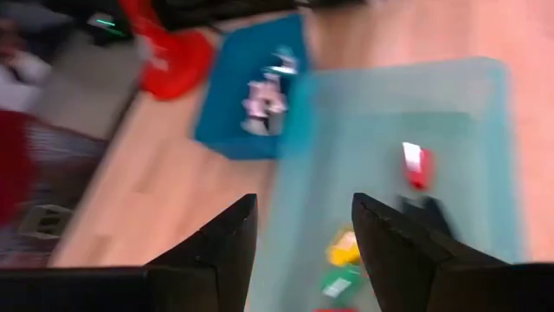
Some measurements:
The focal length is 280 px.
What about the blue bin at column 251, row 43, within 23 centimeters of the jaw tips?
Answer: No.
